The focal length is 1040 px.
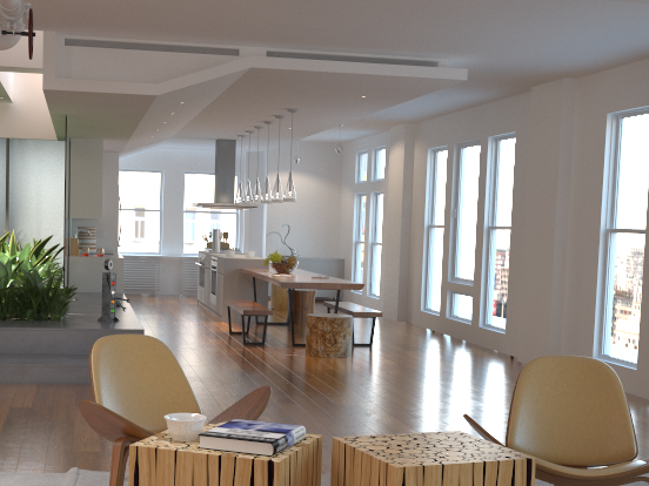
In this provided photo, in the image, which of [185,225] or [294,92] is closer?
[294,92]

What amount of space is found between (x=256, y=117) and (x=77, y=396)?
18.4ft

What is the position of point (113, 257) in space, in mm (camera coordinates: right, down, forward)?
(-2628, 182, 12881)

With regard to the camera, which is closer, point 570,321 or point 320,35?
point 320,35

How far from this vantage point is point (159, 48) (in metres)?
8.35

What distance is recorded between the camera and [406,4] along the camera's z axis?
6.75 meters

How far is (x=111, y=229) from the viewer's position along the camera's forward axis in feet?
50.3

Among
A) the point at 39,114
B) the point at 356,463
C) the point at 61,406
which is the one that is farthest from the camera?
the point at 39,114

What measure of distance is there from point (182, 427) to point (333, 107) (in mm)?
7727

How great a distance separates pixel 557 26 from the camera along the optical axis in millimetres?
7358

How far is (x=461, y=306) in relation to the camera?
497 inches

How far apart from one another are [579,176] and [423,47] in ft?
7.34

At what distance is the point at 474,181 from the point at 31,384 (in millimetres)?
6285

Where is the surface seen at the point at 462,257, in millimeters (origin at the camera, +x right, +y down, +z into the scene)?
(1654, 183, 12649)

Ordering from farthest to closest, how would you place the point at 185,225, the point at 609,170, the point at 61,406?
the point at 185,225 → the point at 609,170 → the point at 61,406

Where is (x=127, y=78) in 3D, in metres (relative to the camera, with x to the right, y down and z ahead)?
(-1.56, -1.30, 8.26)

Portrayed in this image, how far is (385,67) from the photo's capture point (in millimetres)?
8605

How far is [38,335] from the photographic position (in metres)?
8.50

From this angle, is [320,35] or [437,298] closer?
[320,35]

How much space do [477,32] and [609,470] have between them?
168 inches

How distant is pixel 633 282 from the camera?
28.9 ft

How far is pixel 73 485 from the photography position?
16.0 ft

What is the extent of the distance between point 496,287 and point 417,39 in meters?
4.31
